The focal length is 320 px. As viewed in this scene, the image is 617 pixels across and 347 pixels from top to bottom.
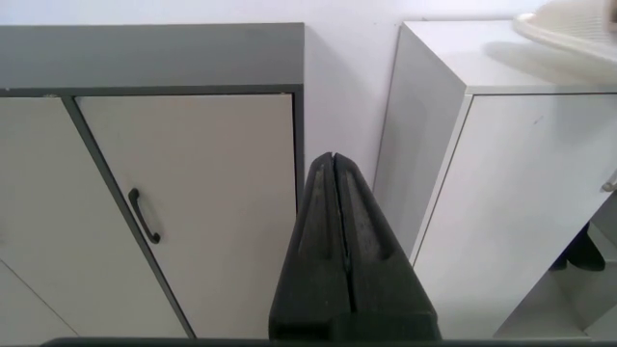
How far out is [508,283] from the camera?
559 millimetres

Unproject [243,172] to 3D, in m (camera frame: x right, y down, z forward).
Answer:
(-0.075, -0.006, 0.377)

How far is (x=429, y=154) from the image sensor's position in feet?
1.343

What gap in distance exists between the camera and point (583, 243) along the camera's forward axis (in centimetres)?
64.3

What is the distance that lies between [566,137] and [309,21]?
39.2 centimetres

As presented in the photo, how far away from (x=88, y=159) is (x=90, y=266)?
0.774ft

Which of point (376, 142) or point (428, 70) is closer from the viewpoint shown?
point (428, 70)

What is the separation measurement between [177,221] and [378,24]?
441 mm

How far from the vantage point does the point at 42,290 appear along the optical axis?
0.565 metres

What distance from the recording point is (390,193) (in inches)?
23.55

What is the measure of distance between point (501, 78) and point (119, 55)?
436 mm

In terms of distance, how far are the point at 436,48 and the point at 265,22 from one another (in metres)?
0.272

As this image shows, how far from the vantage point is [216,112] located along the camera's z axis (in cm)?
32.9

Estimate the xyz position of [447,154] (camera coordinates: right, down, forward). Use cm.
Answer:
(16.1, -2.6, 36.5)

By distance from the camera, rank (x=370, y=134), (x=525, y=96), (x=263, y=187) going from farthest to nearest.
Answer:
(x=370, y=134) → (x=263, y=187) → (x=525, y=96)

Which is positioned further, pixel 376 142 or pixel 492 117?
pixel 376 142

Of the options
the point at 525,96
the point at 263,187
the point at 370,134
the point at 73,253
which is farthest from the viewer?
the point at 370,134

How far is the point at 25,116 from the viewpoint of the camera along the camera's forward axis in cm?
33.8

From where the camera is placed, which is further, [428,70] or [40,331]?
[40,331]

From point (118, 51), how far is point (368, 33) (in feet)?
1.240

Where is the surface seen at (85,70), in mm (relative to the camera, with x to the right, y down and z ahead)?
(-244, -118, 351)

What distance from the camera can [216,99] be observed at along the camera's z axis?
320 millimetres

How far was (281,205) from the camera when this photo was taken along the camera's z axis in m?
0.410
